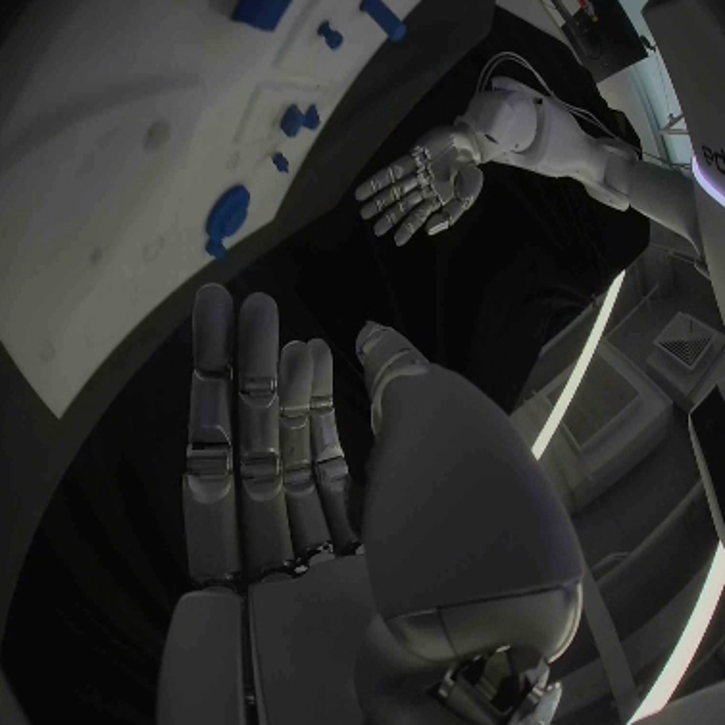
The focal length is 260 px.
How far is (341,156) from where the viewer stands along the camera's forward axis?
45.2 centimetres

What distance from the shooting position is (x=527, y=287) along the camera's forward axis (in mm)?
1038

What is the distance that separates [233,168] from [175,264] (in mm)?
102

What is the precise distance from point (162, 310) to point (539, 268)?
52.54 inches

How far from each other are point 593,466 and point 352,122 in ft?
8.438

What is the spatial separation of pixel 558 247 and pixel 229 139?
136.3cm

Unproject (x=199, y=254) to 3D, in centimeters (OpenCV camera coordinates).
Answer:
(-20.0, -11.0, 27.8)

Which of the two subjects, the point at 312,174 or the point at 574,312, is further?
the point at 574,312

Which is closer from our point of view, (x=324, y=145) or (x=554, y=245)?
(x=324, y=145)

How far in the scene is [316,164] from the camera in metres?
0.392

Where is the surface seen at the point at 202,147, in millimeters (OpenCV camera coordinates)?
(-121, -133, 155)

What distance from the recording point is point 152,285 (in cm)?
21.9

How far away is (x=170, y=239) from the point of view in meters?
0.199

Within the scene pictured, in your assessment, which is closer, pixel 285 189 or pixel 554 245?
pixel 285 189

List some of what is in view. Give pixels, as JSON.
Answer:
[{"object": "board", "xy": [99, 225]}]

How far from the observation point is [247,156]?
22.3 centimetres

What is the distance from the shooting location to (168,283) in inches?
9.82

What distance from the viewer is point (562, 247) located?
3.286 ft
